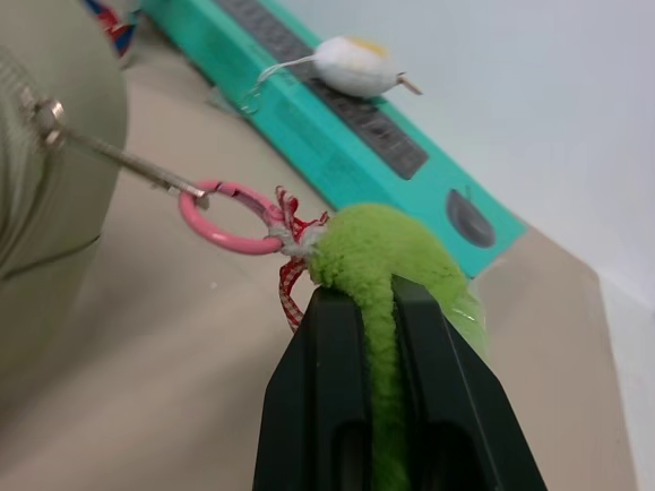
Q1. Length of the straight line joining the green plush keychain seen at 399,256 and the zipper slider seen at 43,113? Report lengths in cm.
A1. 9.0

Q2. I want the one farther from the camera, the zipper slider seen at 43,113 or the point at 263,68.
A2. point at 263,68

Q3. How much more remote from the camera is the point at 361,109 than the point at 167,396? Report lengths in cm.
A3. 22.0

Q4. How far into the scene is the point at 444,376, counting from the camera? Report lengths in cm.
A4. 6.5

